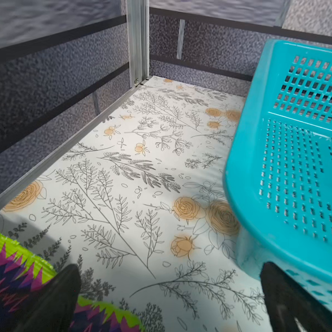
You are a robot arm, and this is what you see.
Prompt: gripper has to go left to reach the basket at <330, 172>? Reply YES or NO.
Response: NO.

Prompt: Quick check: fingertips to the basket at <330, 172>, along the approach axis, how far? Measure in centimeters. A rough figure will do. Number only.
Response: 15

